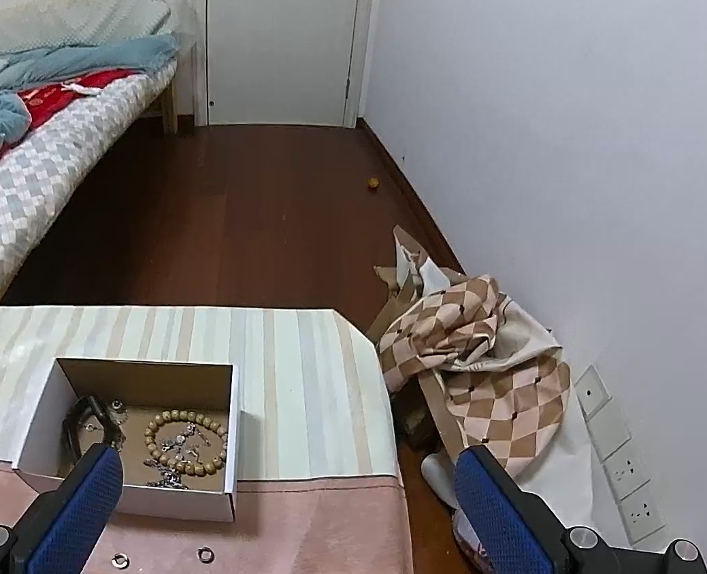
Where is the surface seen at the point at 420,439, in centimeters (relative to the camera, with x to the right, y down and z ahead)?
(14.6, 30.9, 82.3)

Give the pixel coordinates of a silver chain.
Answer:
[171,483]

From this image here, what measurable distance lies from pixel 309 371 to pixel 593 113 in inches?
29.11

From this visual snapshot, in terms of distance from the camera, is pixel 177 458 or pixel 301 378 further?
pixel 301 378

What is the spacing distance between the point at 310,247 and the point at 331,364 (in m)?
0.979

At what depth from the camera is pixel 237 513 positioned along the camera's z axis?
0.306 m

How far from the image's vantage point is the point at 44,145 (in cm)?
75.8

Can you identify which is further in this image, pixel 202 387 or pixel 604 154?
pixel 604 154

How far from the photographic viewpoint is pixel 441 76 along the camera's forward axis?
133.7 centimetres

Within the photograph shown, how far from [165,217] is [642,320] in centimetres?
147.2

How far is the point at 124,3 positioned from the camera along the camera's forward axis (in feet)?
4.930

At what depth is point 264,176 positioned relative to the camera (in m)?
1.753

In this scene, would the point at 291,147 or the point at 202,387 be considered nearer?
the point at 202,387

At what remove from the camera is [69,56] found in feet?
4.524

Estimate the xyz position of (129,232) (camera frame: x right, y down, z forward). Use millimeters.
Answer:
(-771, -206, 1310)

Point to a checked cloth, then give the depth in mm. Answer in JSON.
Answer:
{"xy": [482, 372], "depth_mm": 797}

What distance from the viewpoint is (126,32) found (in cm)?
157.8

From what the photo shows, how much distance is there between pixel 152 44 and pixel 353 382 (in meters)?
1.823

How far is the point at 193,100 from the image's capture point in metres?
2.076
